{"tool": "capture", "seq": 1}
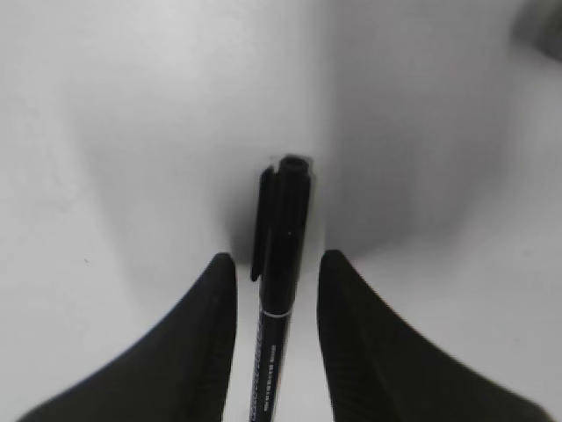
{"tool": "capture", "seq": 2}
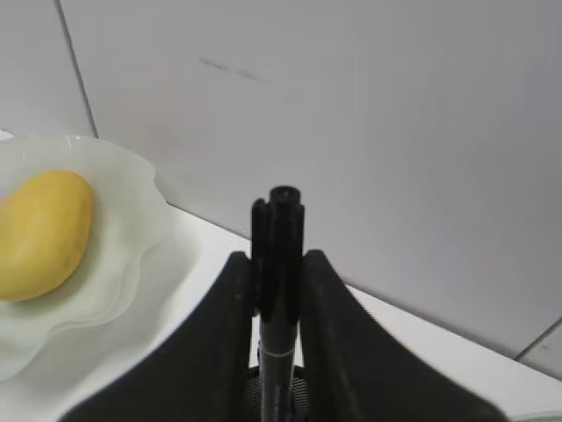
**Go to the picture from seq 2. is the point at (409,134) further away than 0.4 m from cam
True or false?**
false

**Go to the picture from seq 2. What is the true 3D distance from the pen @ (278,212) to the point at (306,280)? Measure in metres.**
about 0.018 m

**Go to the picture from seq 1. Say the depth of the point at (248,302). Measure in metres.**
about 0.142 m

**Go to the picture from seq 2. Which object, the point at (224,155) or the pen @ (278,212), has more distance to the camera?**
the point at (224,155)

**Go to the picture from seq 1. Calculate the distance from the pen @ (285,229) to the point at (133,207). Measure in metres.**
about 0.045 m

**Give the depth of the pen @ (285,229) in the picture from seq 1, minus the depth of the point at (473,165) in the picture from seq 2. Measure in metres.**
-0.124 m

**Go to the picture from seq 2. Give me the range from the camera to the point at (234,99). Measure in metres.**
about 0.290 m

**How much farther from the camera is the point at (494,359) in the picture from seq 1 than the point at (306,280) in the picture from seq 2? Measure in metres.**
0.043 m

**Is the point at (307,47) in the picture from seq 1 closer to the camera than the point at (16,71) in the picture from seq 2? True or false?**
true

